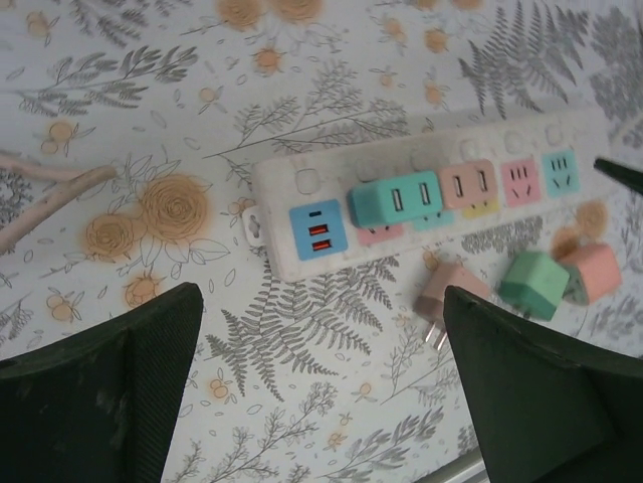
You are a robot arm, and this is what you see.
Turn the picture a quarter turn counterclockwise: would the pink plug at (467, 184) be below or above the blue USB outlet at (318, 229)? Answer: above
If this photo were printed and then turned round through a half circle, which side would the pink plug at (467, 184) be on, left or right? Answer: left
